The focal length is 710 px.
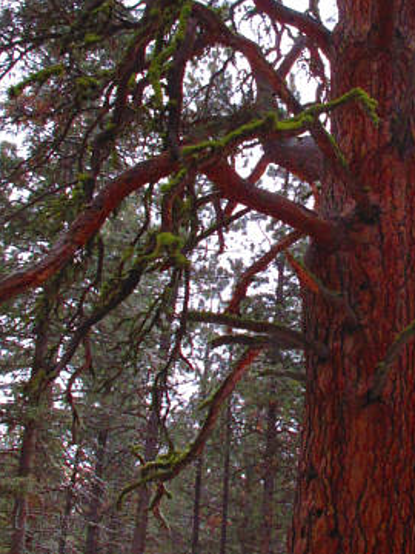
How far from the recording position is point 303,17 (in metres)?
4.87

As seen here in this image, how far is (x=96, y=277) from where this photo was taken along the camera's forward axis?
4415 mm

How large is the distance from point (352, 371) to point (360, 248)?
750 millimetres

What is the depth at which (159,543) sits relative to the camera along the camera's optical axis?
90.5 feet

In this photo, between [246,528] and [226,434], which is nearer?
[226,434]

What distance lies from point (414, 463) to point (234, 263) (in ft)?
45.6

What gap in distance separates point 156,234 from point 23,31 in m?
2.47

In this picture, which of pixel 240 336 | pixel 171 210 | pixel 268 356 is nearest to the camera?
pixel 171 210

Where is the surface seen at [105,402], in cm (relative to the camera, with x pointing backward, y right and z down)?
(-2015, -270, 340)

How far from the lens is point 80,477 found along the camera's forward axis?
495 inches

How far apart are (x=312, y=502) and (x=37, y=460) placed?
31.3ft

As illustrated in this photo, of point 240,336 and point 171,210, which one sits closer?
point 171,210

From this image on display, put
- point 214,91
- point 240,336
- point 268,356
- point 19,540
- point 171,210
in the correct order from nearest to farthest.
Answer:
point 171,210 → point 240,336 → point 214,91 → point 268,356 → point 19,540

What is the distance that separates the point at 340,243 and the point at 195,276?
67.2 inches

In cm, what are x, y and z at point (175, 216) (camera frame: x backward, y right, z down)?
(-322, -13, -28)

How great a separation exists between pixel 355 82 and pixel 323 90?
186cm

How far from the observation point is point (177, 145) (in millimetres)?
3205

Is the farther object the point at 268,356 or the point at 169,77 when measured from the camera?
the point at 268,356

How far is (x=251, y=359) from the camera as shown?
483cm

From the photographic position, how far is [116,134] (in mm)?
3462

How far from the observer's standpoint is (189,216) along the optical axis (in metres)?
3.84

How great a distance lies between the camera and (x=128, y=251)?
3.26m

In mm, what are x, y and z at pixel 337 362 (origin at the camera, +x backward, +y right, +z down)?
(-4174, 781, 502)
